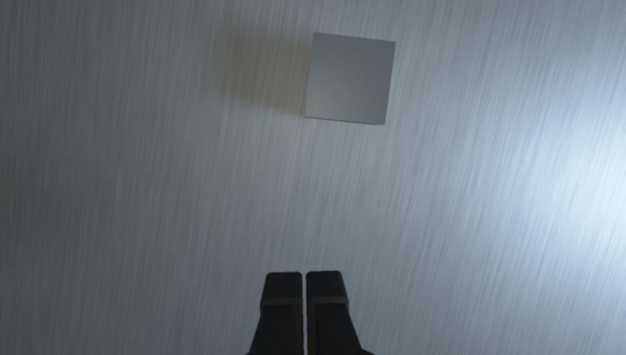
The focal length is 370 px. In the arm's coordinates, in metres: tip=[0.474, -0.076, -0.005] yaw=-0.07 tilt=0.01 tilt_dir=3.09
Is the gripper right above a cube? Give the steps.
Cube: pixel (349, 78)
Where the gripper would land: (304, 228)
Offset right in the image ≈ 0.020 m
Offset up in the image ≈ 0.071 m
Image right, in the arm's axes = (cos(yaw), sin(yaw)) = (cos(-0.07), sin(-0.07)) = (0.998, -0.070)
Image up, in the arm's axes = (-sin(yaw), cos(yaw)) = (0.070, 0.998)
Move = offset right × image right + offset up × image up = 0.020 × (0.998, -0.070) + 0.071 × (0.070, 0.998) = (0.025, 0.069) m
Target = tip + move = (0.474, -0.076) + (0.025, 0.069) = (0.499, -0.007) m
Distance to move = √(0.025² + 0.069²) = 0.073 m
Lined up (within 0.02 m)? 0.073 ≥ 0.02, so no
